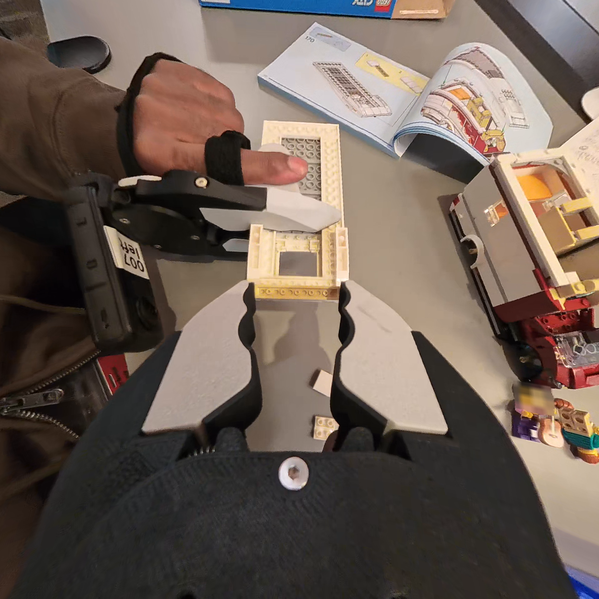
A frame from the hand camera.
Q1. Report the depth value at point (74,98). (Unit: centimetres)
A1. Approx. 18.8 cm

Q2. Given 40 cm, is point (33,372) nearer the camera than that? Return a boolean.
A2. True

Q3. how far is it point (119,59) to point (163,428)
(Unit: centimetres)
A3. Approx. 45.0 cm

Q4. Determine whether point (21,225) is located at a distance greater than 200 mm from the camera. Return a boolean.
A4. True

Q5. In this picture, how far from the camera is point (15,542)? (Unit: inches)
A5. Approx. 5.9 in

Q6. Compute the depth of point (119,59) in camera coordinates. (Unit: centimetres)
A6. Approx. 30.8 cm

